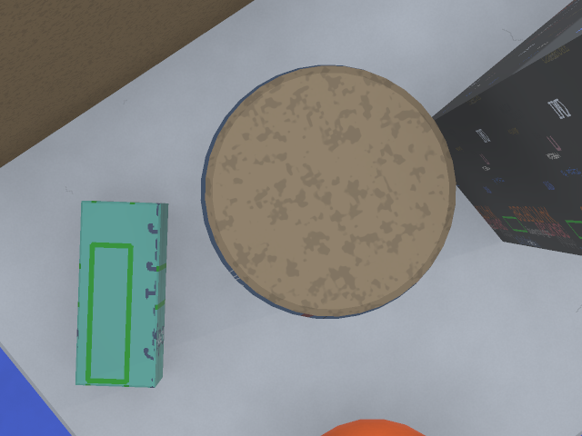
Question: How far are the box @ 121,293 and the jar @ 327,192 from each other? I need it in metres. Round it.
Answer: About 0.15 m

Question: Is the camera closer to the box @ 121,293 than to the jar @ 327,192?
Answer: No

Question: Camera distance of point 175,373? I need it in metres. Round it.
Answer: About 0.40 m

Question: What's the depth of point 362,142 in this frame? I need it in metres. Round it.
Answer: About 0.25 m

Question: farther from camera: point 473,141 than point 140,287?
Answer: No

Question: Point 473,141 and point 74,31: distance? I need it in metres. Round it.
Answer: About 0.12 m

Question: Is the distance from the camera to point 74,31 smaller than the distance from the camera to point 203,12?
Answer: Yes

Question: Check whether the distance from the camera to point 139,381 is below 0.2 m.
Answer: No

